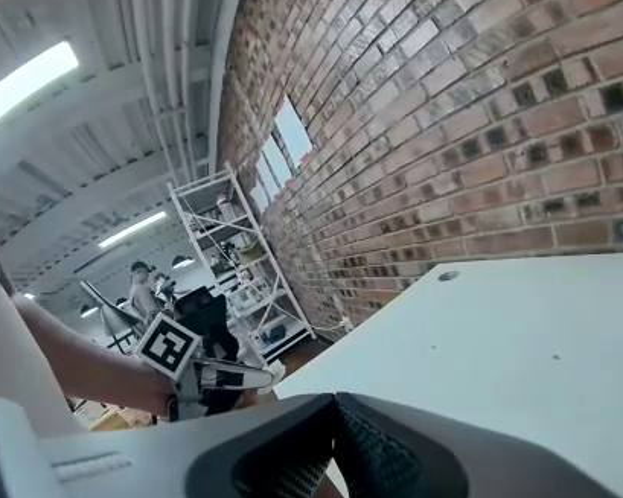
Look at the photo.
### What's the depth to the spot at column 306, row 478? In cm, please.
7.0

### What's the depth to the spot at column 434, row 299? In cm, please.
47.5

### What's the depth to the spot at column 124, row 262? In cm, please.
369.0

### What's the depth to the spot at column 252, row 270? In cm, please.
247.6

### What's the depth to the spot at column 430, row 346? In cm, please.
33.2

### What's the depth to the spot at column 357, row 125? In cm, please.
74.7

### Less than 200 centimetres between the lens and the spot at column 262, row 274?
no

